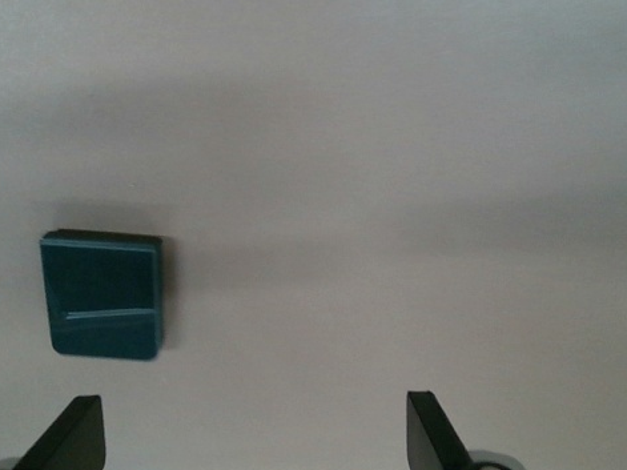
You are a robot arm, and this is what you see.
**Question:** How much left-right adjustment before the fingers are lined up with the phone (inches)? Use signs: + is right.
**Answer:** -4.0

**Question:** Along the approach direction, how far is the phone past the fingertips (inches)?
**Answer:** 6.0

